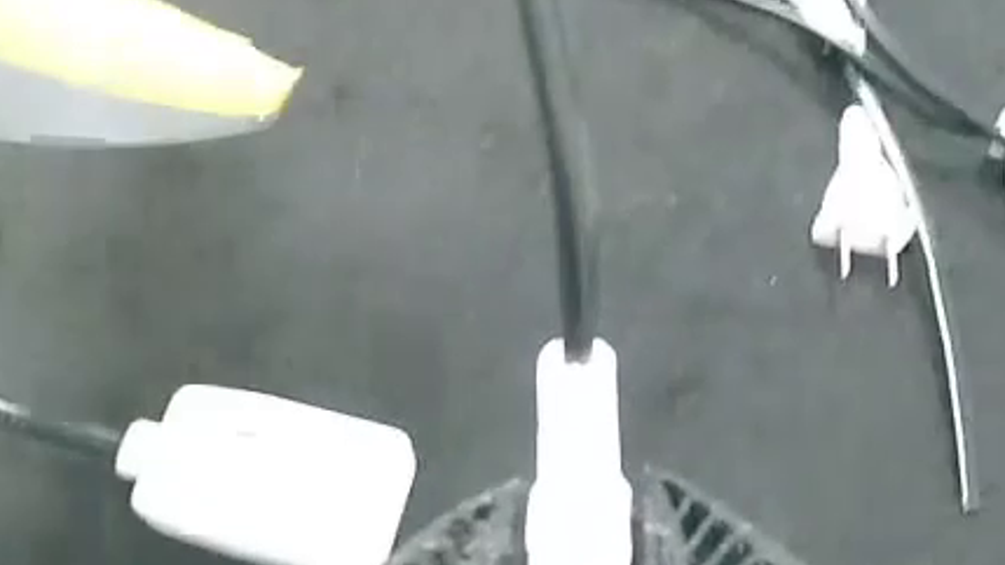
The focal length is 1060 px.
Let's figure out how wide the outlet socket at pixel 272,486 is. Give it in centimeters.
Something like 3.5 centimeters.
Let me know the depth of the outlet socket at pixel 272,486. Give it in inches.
Around 9.0 inches.
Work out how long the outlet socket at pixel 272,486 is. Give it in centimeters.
Maybe 6.2 centimeters.
